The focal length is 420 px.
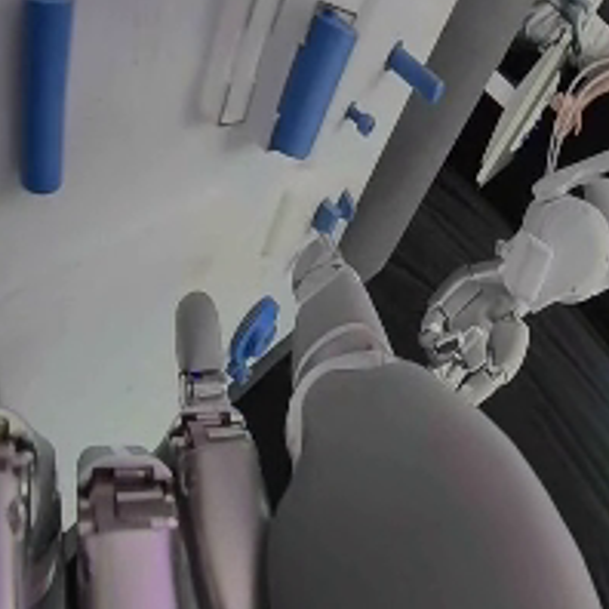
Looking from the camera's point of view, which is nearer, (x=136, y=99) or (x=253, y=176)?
(x=136, y=99)

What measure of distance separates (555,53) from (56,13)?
1.64m

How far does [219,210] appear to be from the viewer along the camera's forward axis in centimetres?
23.6

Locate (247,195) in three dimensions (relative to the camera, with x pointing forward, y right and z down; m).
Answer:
(0.249, -0.034, -0.053)

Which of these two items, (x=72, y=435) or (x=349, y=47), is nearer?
(x=349, y=47)

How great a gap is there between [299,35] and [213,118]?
0.05m

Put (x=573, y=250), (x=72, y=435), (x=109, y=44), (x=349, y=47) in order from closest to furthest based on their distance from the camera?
1. (x=109, y=44)
2. (x=349, y=47)
3. (x=72, y=435)
4. (x=573, y=250)

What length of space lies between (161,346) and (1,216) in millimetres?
153

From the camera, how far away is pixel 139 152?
0.16m

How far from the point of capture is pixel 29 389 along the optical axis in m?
0.17

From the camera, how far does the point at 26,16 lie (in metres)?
0.09

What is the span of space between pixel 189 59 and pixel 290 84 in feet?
0.17

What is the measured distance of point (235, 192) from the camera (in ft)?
0.78

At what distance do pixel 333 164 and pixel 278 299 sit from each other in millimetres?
129

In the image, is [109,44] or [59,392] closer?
[109,44]

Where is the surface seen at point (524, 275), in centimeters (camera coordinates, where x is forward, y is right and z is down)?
(36.2, 20.7, -2.8)

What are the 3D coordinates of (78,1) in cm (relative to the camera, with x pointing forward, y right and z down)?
(10.3, -6.5, -7.5)

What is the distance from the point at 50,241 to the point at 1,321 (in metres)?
0.03

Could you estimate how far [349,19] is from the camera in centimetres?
19.0

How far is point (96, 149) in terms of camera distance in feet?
0.46

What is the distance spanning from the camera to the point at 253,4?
0.15 metres

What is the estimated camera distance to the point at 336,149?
0.30m

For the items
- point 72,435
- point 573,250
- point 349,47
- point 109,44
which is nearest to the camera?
point 109,44
